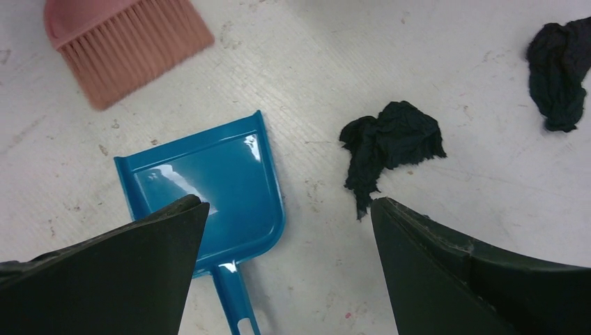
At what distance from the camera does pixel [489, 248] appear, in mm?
That's 83 mm.
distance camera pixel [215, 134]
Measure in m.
Pixel [215, 134] sits about 0.258 m away.
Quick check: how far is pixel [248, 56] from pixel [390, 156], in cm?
My estimate is 14.6 cm.
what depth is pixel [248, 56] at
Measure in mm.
Around 262 mm.
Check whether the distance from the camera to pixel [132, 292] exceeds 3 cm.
yes
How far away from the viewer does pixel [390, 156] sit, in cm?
Maybe 23.0 cm.
